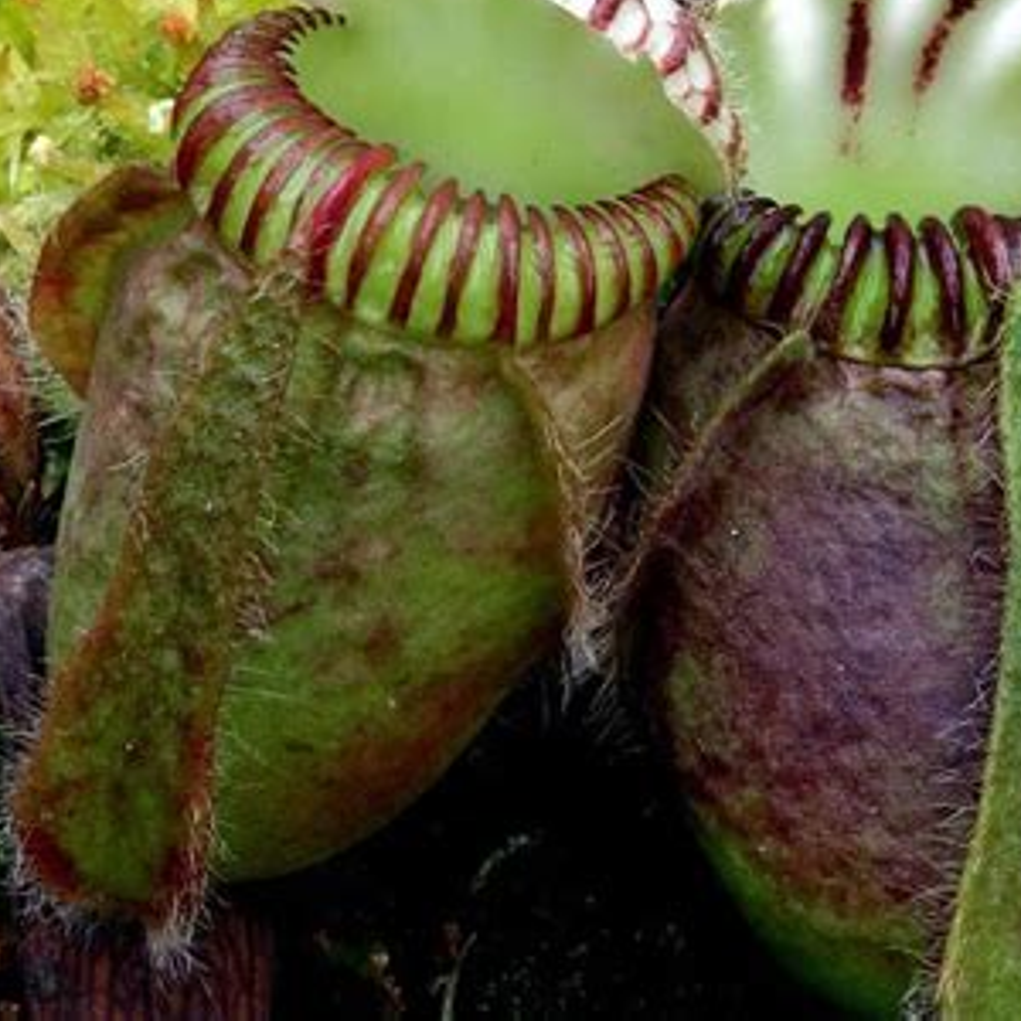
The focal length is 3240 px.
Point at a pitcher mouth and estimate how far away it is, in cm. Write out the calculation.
Location: (410, 209)
Edges: (178, 127), (648, 297)
Size in the image = √((648 − 178)² + (297 − 127)²) = 500 px
Physical size ≈ 1.8 cm
Depth = focal length × physical size ÷ size in the image = 3240 × 1.8 ÷ 500 = 11.7 cm
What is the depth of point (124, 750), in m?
0.119
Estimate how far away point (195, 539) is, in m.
0.115
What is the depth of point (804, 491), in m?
0.121
